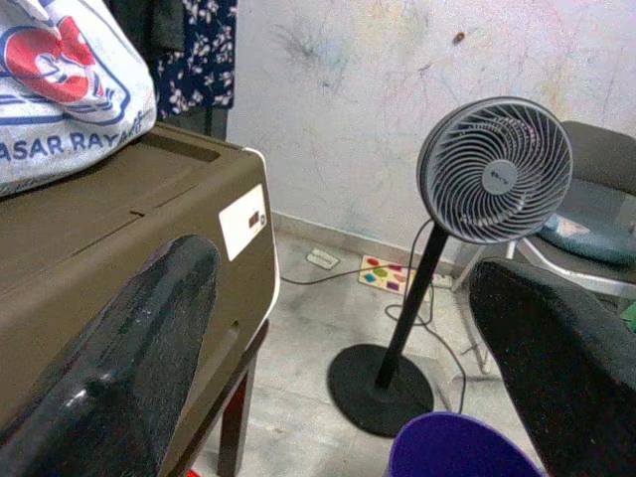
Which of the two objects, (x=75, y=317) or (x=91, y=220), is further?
(x=91, y=220)

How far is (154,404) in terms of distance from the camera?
0.216ft

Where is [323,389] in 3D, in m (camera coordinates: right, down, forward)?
(0.008, 0.423, 1.109)

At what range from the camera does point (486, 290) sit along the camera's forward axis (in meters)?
0.097

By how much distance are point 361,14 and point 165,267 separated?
148.4 cm

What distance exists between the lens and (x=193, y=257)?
0.283ft

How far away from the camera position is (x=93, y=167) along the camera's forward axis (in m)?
0.399

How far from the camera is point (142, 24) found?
2.851 feet

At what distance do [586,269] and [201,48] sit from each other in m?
1.276

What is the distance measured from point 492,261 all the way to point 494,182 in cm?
68.4

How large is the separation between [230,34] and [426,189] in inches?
32.95

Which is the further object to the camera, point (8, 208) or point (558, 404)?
point (8, 208)

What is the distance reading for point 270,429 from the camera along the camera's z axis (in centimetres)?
97.9

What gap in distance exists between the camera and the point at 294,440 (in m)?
0.968

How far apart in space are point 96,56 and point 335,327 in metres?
1.098

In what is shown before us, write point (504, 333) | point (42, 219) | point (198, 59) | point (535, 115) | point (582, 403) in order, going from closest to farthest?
point (582, 403) → point (504, 333) → point (42, 219) → point (535, 115) → point (198, 59)

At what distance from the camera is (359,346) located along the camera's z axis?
4.065 ft

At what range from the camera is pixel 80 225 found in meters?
0.299

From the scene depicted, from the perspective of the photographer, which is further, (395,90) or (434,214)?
(395,90)

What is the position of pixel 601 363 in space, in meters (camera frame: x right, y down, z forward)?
(0.043, 0.019, 0.061)

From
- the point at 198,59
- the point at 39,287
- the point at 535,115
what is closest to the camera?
the point at 39,287

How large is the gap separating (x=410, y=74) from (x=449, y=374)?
101.2 centimetres

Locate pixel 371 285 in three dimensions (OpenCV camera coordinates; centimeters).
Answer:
(19.5, 19.1, 155.0)
